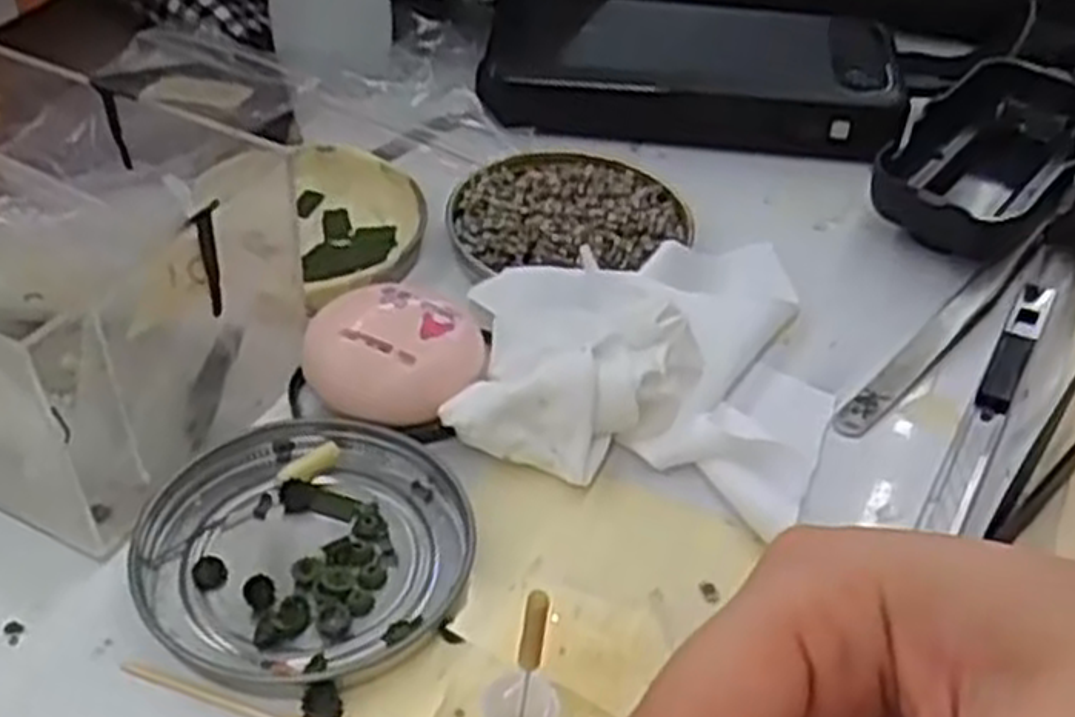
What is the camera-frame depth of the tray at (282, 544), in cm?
28.1
